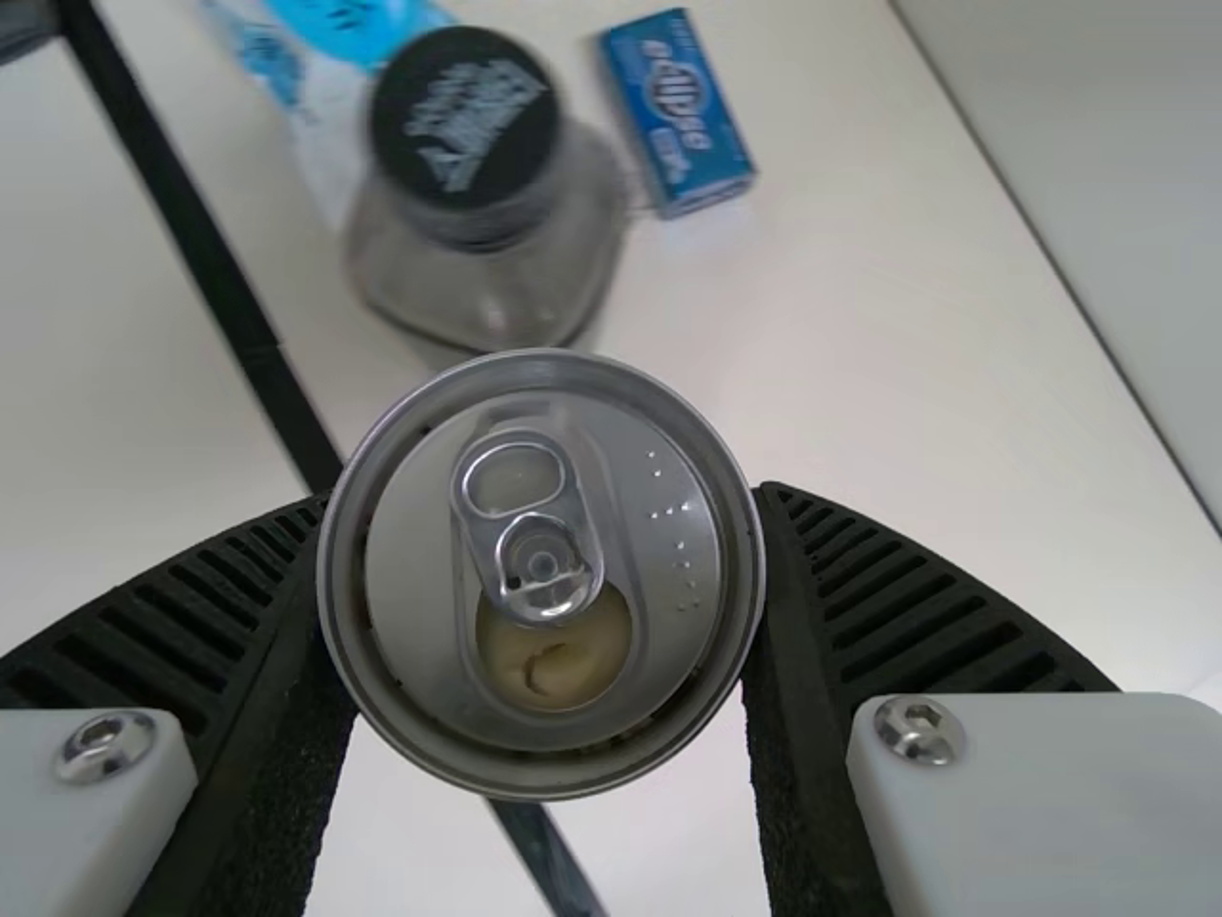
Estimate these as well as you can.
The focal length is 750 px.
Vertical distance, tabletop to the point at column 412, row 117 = 166 mm
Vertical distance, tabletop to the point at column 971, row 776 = 244 mm
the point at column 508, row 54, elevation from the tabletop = 166 mm
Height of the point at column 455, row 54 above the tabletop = 166 mm
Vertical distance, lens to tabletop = 303 mm
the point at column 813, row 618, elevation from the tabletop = 218 mm
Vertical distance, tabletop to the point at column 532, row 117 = 167 mm
